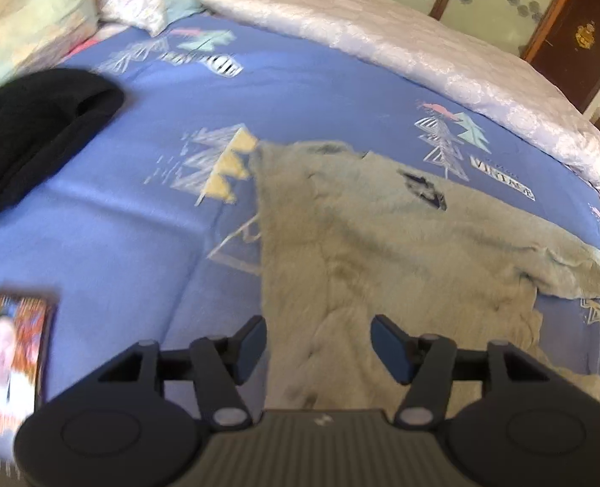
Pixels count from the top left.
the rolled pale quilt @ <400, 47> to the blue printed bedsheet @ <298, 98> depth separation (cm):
19
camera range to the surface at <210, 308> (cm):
21
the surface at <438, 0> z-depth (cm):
138
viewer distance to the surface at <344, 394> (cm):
19
